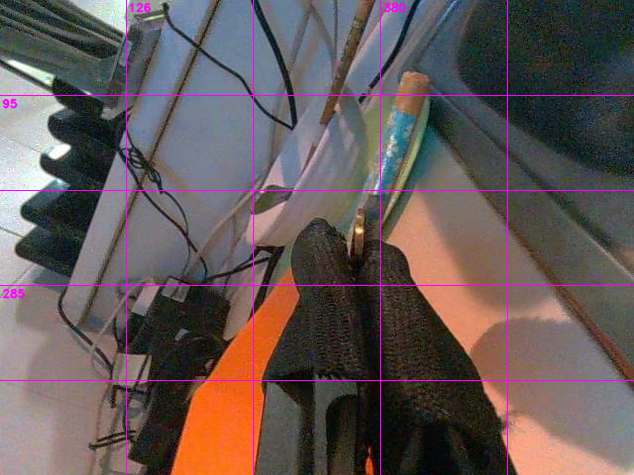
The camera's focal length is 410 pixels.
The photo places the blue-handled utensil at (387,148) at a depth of 0.10 meters.
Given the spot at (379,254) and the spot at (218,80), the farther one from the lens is the spot at (218,80).
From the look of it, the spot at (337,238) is 0.10 meters from the camera.
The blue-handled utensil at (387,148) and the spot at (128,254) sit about 0.60 meters from each other.
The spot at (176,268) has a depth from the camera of 0.62 meters.
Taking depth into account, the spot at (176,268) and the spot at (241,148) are 0.23 meters apart.
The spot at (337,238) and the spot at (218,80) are 0.42 meters apart.
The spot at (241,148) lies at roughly 0.50 meters from the camera.
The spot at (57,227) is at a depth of 0.60 meters.
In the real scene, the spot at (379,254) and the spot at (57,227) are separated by 0.66 meters, point to point.
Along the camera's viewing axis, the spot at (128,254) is 0.61 meters out.
